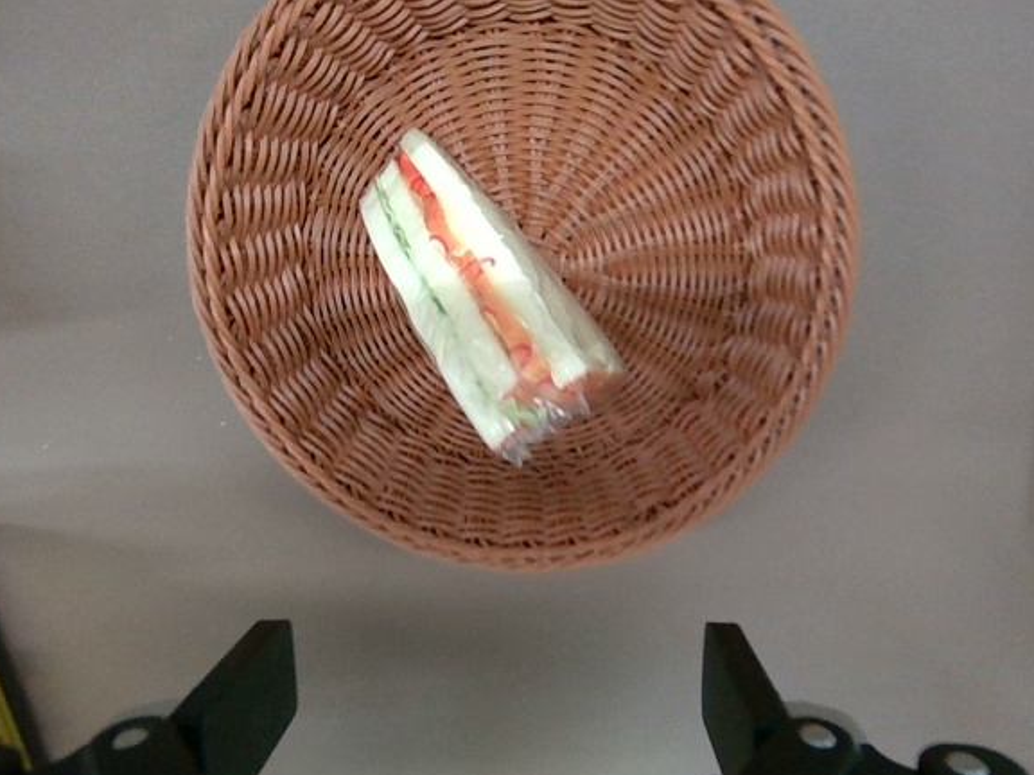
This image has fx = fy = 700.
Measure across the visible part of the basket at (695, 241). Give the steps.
Real size ≈ 29.1 cm
Edge pixels: (189, 269), (855, 269)
Apparent size = 855 - 189 = 666 px
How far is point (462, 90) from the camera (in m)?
0.322
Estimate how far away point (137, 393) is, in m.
0.381
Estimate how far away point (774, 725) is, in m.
0.110
